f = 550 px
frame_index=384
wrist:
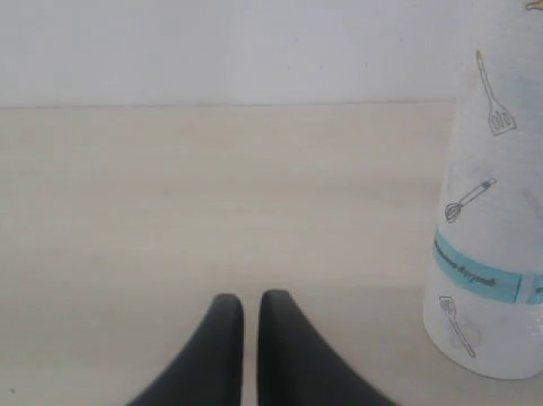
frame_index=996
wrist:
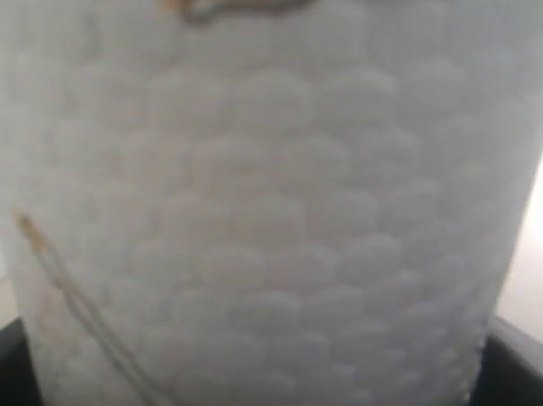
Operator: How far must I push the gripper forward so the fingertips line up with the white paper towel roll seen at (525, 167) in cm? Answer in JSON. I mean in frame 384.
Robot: {"value_cm": 15.2}
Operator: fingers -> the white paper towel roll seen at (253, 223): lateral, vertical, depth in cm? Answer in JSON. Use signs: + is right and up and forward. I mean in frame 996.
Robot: {"right_cm": -0.1, "up_cm": 5.1, "forward_cm": -4.8}
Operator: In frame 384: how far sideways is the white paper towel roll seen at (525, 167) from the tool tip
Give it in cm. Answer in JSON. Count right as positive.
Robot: {"right_cm": 12.7}
